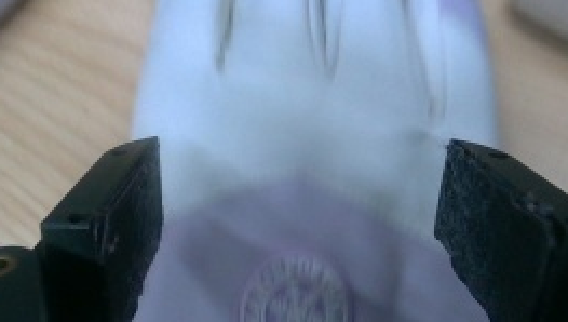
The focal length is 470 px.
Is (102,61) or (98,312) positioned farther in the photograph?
(102,61)

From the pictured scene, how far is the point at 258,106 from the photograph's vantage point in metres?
0.13

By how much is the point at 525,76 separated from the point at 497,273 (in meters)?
0.11

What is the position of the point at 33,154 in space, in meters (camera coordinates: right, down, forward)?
(-0.091, -0.002, 0.164)

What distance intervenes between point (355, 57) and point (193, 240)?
0.219ft

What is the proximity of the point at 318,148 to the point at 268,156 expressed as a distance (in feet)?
0.04

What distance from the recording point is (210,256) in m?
0.11

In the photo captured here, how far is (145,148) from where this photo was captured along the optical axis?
0.09 meters

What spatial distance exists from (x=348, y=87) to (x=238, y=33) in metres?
0.04

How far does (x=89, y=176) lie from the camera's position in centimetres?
8.0

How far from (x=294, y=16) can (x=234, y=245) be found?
67 mm

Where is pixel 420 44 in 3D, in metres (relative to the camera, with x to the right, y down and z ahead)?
(0.039, -0.034, 0.137)

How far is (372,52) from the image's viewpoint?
13.1 centimetres

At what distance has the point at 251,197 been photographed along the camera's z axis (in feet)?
0.39

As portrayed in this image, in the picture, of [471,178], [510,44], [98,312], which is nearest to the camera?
[98,312]

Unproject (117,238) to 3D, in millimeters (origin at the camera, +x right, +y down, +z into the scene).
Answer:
(-26, 12, 72)

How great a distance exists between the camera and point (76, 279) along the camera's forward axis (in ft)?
0.22

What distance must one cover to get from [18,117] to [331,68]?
12.0 cm

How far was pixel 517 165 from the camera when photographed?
8.6 centimetres

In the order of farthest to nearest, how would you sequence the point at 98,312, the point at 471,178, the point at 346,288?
the point at 346,288
the point at 471,178
the point at 98,312

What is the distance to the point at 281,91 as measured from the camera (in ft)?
0.41

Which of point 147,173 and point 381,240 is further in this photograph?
point 381,240

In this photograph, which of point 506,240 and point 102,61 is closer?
point 506,240
